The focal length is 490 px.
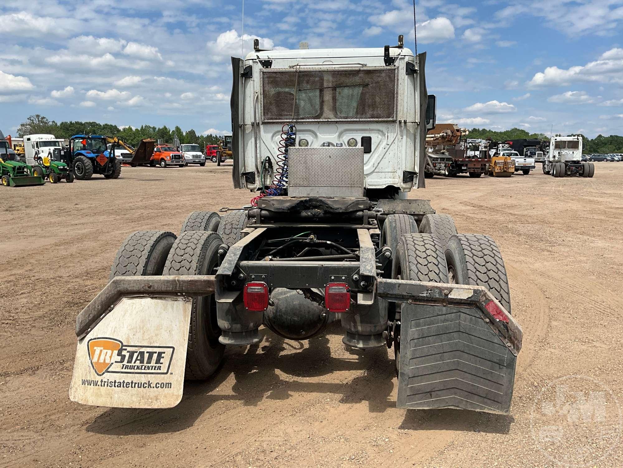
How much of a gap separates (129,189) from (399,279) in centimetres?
1977

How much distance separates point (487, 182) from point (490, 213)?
13092 mm

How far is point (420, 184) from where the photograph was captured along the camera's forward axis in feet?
19.3

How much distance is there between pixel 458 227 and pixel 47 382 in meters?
10.5

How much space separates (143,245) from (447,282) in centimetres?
236

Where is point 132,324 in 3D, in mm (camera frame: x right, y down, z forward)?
(-1174, 588, 3205)

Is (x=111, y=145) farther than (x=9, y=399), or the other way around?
(x=111, y=145)

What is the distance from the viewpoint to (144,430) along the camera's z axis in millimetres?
3242

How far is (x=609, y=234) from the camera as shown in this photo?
11.1 meters

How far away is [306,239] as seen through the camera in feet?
14.5

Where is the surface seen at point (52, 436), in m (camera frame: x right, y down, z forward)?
(-1.68, 1.31, 3.17)

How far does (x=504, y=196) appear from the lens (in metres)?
19.6

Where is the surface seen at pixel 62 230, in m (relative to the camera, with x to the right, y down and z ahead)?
(-5.89, -0.08, 11.59)

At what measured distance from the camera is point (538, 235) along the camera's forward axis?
11.2 m

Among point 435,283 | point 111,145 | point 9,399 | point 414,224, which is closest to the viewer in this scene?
point 435,283

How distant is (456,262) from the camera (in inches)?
146

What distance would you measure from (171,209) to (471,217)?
9.21m

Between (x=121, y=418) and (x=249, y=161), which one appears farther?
(x=249, y=161)

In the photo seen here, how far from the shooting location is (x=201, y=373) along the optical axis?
12.2 feet

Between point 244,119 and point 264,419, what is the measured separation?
3778mm

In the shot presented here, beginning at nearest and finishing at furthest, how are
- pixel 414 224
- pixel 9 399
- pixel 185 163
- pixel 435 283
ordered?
pixel 435 283, pixel 9 399, pixel 414 224, pixel 185 163

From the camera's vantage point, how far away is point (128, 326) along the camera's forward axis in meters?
3.20

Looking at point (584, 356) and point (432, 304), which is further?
point (584, 356)
